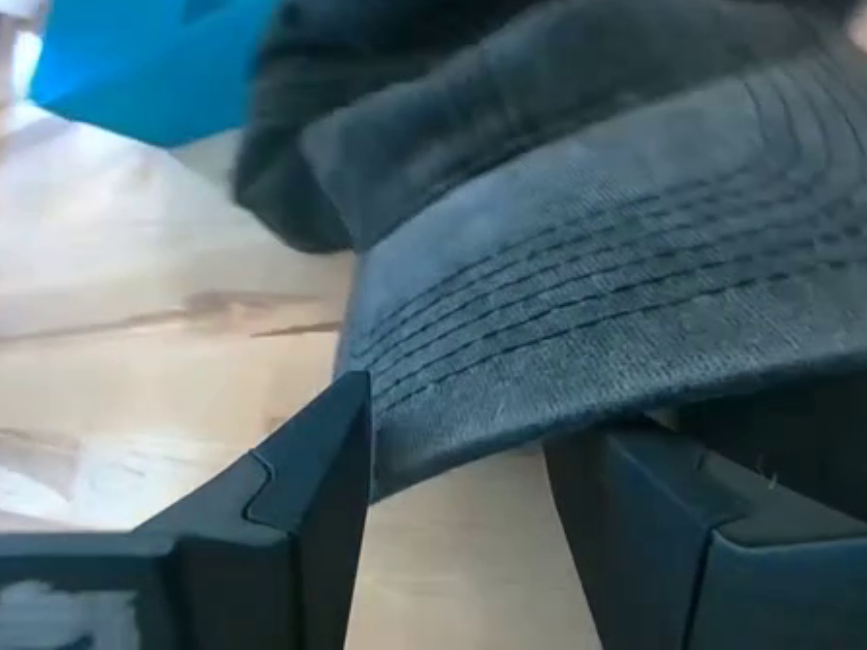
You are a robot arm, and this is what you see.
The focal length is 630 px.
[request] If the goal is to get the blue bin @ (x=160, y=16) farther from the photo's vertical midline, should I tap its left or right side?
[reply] right
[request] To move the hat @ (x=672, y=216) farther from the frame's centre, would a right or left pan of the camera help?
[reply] left
